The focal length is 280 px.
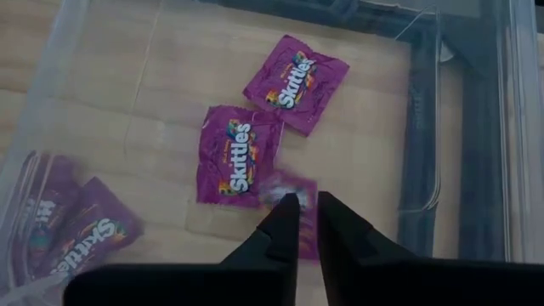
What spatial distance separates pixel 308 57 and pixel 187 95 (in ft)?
0.393

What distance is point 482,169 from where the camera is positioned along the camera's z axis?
24.2cm

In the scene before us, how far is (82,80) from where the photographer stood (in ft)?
0.842

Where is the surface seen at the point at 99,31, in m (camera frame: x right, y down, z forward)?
(-0.172, -0.121, 0.269)

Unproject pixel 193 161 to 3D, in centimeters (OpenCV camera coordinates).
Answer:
(-7.2, 0.6, 24.4)

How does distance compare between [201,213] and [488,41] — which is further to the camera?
[488,41]

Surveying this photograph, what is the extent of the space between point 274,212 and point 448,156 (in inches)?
9.32

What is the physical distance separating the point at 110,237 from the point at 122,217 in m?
0.018

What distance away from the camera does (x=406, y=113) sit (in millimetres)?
264

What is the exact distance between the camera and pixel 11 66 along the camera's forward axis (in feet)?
0.842

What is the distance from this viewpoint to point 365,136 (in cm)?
25.7

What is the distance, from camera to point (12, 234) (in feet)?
0.739

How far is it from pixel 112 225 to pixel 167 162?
6.7cm

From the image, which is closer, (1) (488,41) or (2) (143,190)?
(2) (143,190)

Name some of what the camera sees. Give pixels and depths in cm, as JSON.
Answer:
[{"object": "blurred purple packet", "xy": [289, 185], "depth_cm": 23.3}]

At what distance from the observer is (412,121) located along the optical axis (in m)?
0.261

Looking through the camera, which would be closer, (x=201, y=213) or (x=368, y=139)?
(x=201, y=213)

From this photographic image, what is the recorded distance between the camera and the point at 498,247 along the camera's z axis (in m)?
0.225
